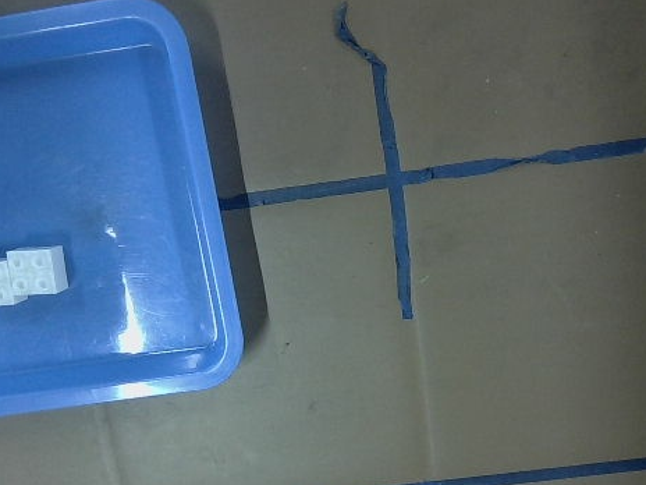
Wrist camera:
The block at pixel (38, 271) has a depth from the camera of 45.6 cm.
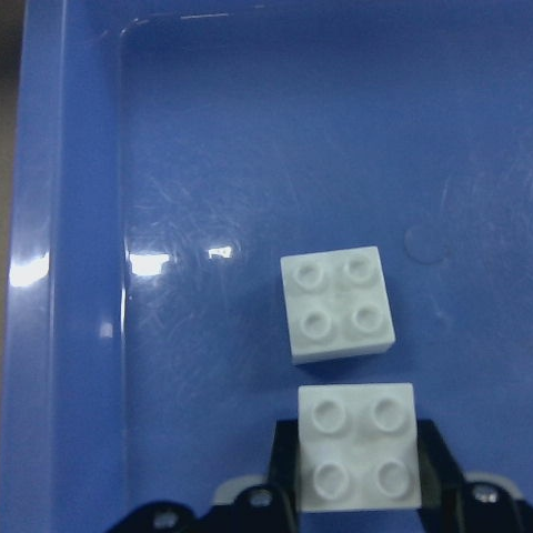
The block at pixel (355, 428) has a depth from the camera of 14.2 cm.
